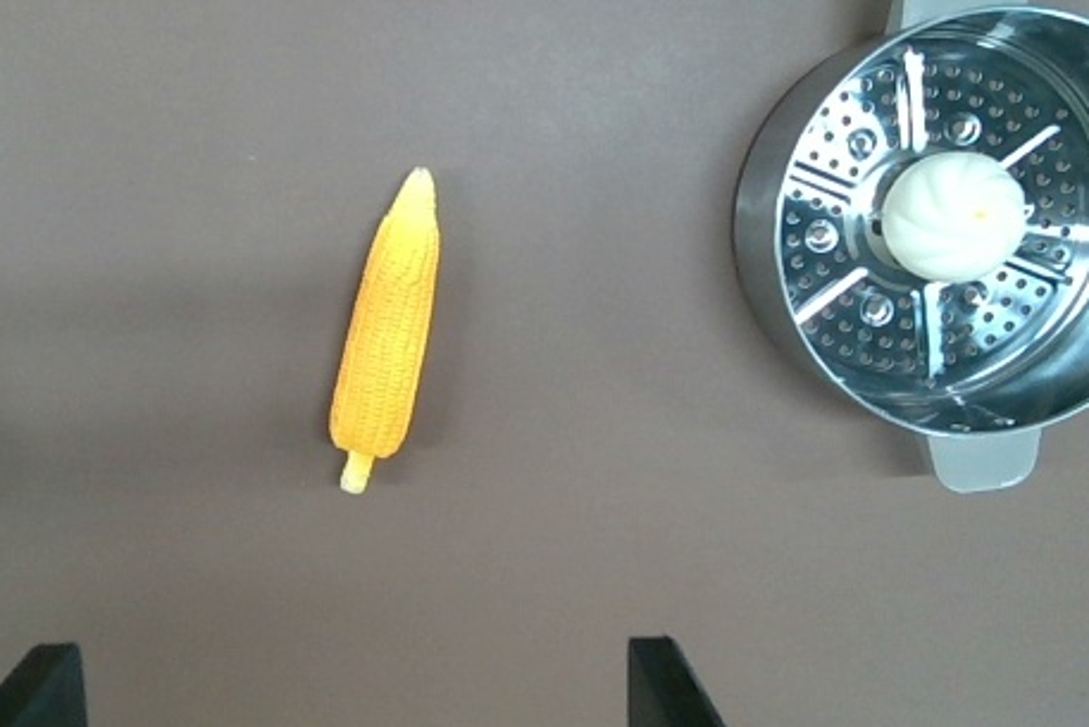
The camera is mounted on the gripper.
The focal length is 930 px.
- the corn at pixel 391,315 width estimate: 4.5 cm.
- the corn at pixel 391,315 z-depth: 55.8 cm.
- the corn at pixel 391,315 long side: 21.2 cm.
